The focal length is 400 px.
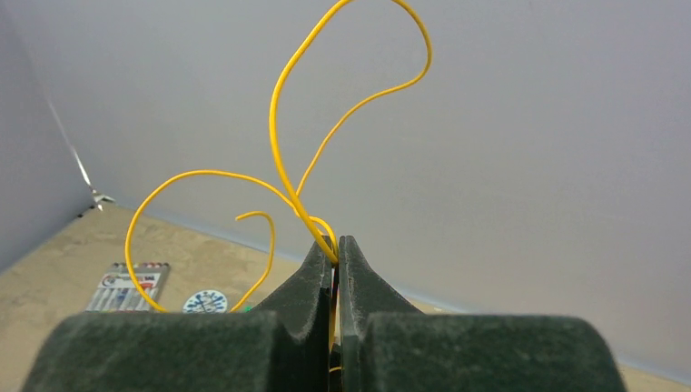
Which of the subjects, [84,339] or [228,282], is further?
[228,282]

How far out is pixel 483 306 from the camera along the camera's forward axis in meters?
0.593

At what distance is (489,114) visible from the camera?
42.3cm

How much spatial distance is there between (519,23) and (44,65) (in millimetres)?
727

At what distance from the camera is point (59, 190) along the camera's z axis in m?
0.764

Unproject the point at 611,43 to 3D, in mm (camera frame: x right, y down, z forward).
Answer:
(231, -132, 344)

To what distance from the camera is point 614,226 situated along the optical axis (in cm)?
44.6

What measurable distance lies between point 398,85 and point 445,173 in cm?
12.3

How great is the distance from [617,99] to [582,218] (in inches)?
5.72

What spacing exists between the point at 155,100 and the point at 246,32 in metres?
0.219

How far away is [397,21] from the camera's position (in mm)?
399

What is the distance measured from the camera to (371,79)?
44.7cm

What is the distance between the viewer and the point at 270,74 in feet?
1.623

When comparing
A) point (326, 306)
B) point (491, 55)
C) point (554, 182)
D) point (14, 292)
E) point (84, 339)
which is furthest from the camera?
point (14, 292)

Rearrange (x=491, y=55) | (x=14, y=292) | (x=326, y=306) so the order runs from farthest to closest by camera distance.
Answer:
(x=14, y=292), (x=491, y=55), (x=326, y=306)

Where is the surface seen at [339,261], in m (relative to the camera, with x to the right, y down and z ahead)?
(-0.002, 0.019, 0.114)

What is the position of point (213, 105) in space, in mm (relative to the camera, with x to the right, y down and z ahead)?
(-188, -128, 561)

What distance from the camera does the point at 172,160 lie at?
66.5cm

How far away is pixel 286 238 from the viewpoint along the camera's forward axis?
67.4cm

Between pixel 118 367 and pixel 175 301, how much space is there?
650 millimetres

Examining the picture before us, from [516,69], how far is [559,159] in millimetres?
112

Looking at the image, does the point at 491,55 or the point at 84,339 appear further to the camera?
the point at 491,55

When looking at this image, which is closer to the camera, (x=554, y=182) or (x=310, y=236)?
(x=554, y=182)
